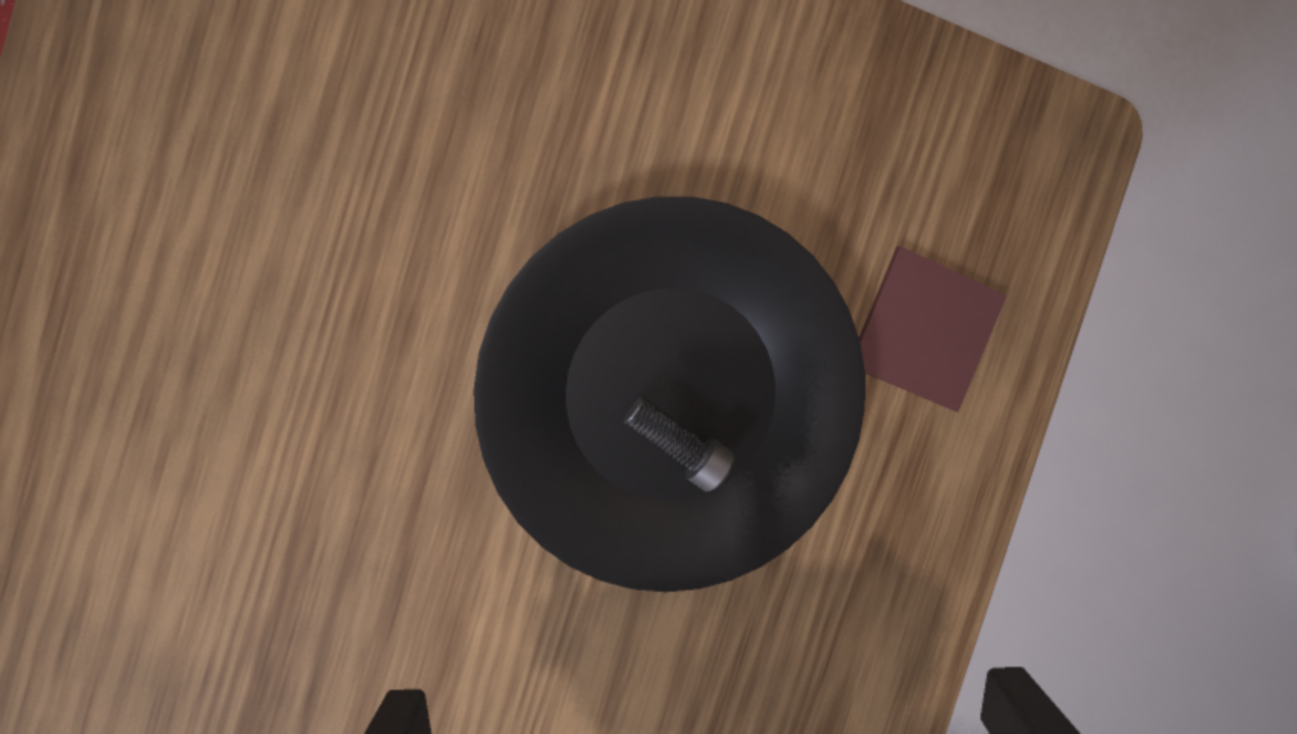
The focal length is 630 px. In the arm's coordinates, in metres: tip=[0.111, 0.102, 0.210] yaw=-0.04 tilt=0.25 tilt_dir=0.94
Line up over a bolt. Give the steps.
Bolt: at (682, 445)
Going straight down, the gripper lands at: (629, 511)
Offset right in the picture ≈ 0.019 m
Offset up in the picture ≈ 0.027 m
Picture right, in the arm's axes = (cos(yaw), sin(yaw)) = (cos(-0.04), sin(-0.04)) = (0.999, -0.040)
Picture up, in the arm's axes = (-sin(yaw), cos(yaw)) = (0.040, 0.999)
Move = offset right × picture right + offset up × picture up = 0.019 × (0.999, -0.040) + 0.027 × (0.040, 0.999) = (0.020, 0.026) m
New position = tip + move = (0.111, 0.102) + (0.020, 0.026) = (0.131, 0.128) m
Distance to move = √(0.020² + 0.026²) = 0.033 m
Lined up before the move (within 0.02 m)? 0.033 ≥ 0.02, so no
